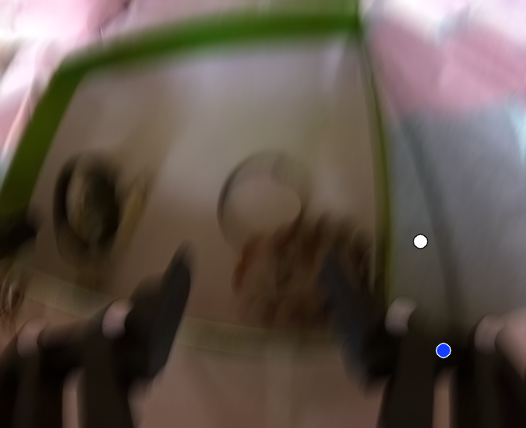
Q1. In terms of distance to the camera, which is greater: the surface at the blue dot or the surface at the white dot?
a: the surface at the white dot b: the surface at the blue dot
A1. a: the surface at the white dot

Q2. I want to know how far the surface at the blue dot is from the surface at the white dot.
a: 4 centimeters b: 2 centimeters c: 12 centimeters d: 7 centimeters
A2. c: 12 centimeters

